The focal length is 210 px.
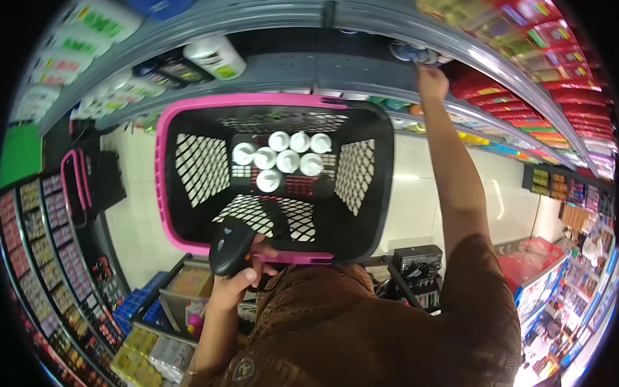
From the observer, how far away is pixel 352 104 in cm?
38.9

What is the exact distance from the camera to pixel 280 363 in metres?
0.195

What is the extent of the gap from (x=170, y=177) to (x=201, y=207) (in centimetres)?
19.4

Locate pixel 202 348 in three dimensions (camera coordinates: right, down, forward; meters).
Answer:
(-0.213, 0.301, 0.278)

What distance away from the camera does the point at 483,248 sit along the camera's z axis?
0.198 meters

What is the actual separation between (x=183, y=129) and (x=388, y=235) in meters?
1.588

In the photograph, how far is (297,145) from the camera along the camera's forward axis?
0.644 m

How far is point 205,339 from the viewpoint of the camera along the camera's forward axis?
0.280m

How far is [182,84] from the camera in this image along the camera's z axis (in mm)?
433

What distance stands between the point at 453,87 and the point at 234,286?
77.7cm

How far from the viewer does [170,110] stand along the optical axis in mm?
381

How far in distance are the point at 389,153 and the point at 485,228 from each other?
25.7cm

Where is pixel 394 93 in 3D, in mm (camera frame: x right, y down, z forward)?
(252, -304, 531)

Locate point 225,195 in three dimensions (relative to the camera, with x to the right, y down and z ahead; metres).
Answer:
(-0.340, 0.004, 0.787)

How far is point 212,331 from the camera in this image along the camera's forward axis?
0.279 m

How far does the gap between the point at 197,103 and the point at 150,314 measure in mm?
1311

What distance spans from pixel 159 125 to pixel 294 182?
594 millimetres

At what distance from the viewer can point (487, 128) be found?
0.700 m
